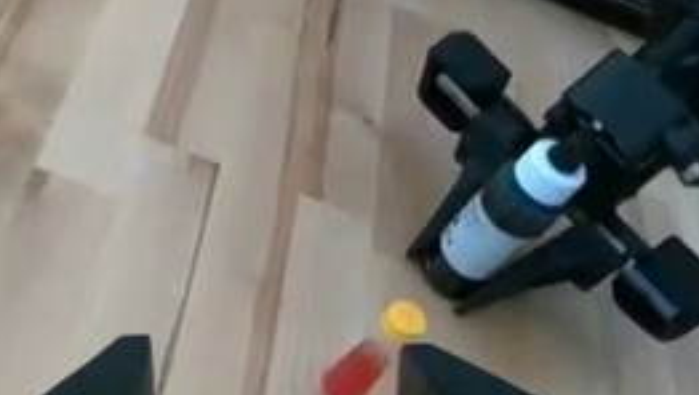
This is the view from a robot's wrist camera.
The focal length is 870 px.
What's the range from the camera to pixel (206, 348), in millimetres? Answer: From the lens, pixel (206, 348) is about 375 millimetres away.
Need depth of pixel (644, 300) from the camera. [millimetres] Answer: The range from the camera to pixel (644, 300) is 447 millimetres.
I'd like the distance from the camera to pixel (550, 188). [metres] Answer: The range from the camera to pixel (550, 188) is 0.398 metres.
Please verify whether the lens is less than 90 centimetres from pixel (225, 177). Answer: Yes.
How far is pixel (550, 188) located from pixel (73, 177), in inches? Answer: The real-world distance between pixel (550, 188) and pixel (73, 177) is approximately 8.6 inches.
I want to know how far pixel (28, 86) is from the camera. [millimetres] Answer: Pixel (28, 86) has a depth from the camera of 420 millimetres.
